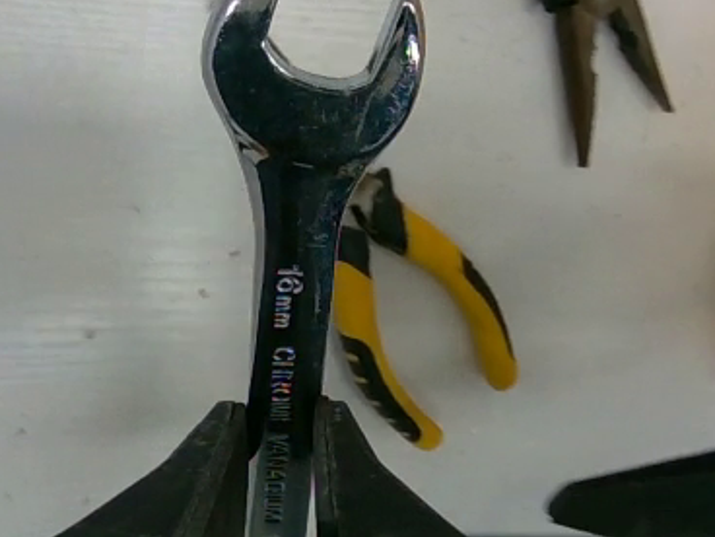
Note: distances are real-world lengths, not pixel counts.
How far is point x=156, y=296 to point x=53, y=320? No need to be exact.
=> approximately 3 centimeters
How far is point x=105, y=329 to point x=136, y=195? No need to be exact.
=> approximately 4 centimeters
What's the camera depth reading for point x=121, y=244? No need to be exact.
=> approximately 22 centimeters
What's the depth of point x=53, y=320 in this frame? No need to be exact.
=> approximately 21 centimeters
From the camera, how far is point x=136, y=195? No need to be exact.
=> approximately 22 centimeters
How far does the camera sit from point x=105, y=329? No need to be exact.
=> approximately 22 centimeters
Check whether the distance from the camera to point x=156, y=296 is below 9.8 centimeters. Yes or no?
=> no
